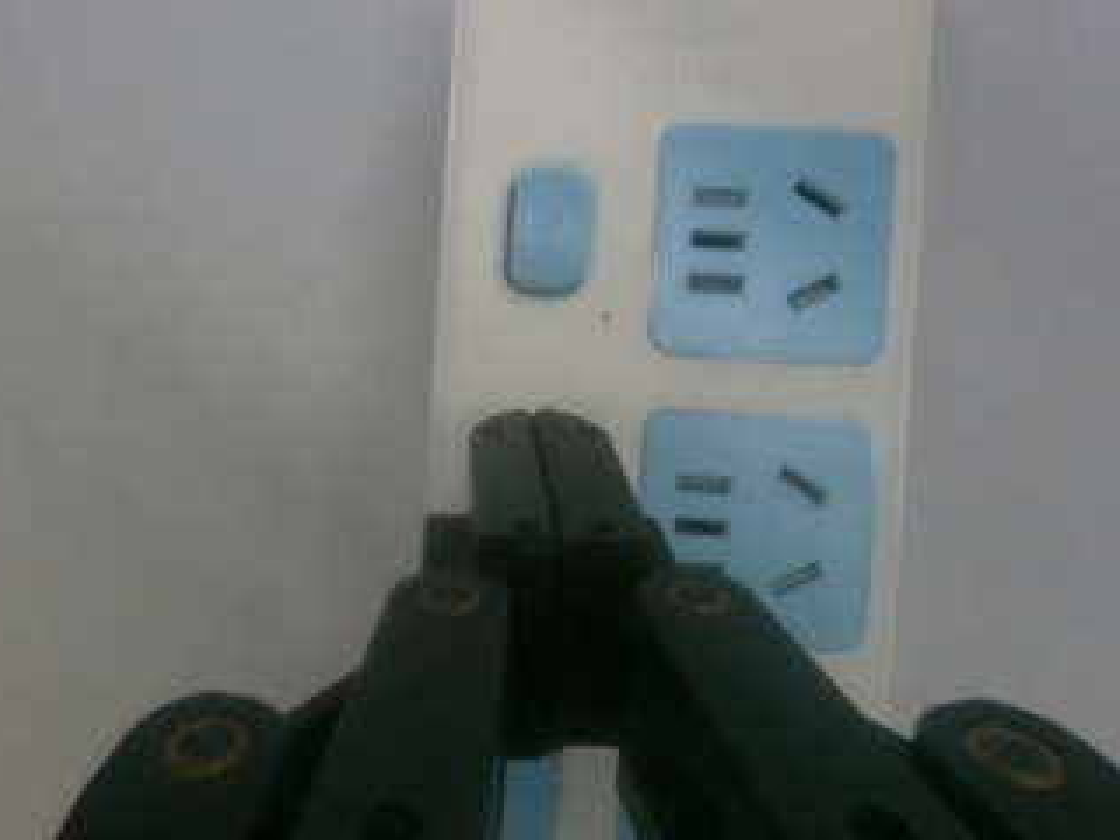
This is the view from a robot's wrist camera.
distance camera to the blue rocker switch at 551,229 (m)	0.111
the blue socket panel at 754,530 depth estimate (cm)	11.1
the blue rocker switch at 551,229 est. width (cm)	1.2
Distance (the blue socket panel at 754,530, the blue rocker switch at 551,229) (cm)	5.3
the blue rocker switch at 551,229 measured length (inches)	0.7
